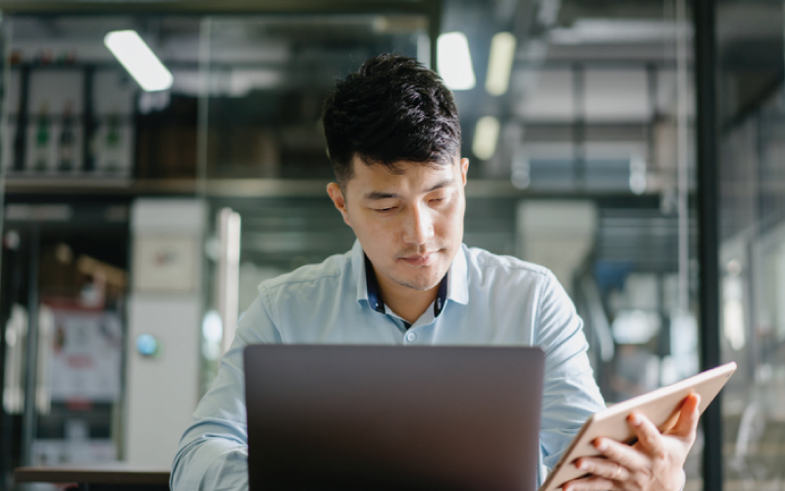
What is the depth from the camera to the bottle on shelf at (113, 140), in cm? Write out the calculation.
Edge pixels: (114, 116), (111, 170)
Real size across the view ≈ 31.2 cm
Size in pixels = √((114 − 111)² + (170 − 116)²) = 54 px
Focal length ≈ 660 px
Depth = focal length × real size / size in pixels = 660 × 31.2 / 54 = 381.3 cm
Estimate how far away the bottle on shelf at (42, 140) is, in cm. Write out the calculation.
Edge pixels: (44, 101), (40, 170)
Real size across the view ≈ 37.9 cm
Size in pixels = √((44 − 40)² + (170 − 101)²) = 69 px
Depth = focal length × real size / size in pixels = 660 × 37.9 / 69 = 362.5 cm
